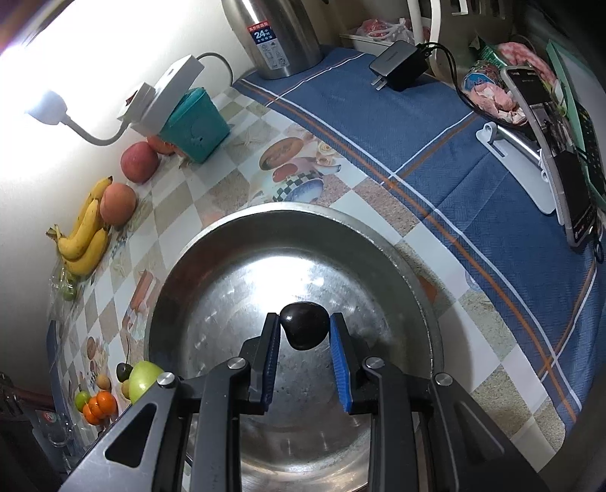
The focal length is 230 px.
Along the camera's viewing axis, the small dark plum at 303,330 is 119 mm out.
Between point 403,132 and point 375,271, the one more in the foreground is point 375,271.
The nearer to the camera, of point 497,245 and point 458,115, is point 497,245.
As the crow flies, point 403,132 to the small dark plum at 303,330 is 210 mm.
From where the picture was taken, point 320,92 is about 255 mm away.
The z-distance from the camera to point 285,250 is 186 mm.
Between point 375,271 and point 320,92, the distance is 261 mm.
